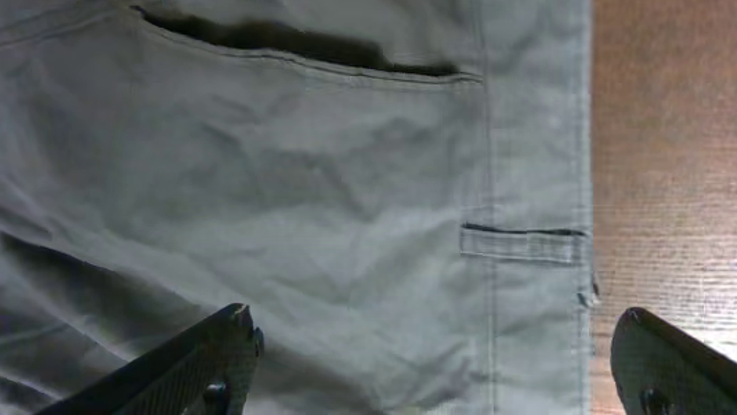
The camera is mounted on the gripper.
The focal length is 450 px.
How far does the camera sit from the shorts located at (x=274, y=195)?
A) 0.789 meters
B) 0.440 meters
C) 0.246 meters
-> C
to reach the back pocket slit located at (x=293, y=49) the gripper should move how much each direction in its frame
A) 0.072 meters to the right, 0.030 meters up, 0.159 meters forward
B) 0.072 meters to the left, 0.030 meters down, 0.159 meters forward
C) 0.072 meters to the left, 0.030 meters up, 0.159 meters forward
D) 0.072 meters to the right, 0.030 meters down, 0.159 meters forward
-> C
The shorts located at (x=274, y=195) sideways from the fingers: how far?
A) 0.088 meters to the right
B) 0.088 meters to the left
-> B
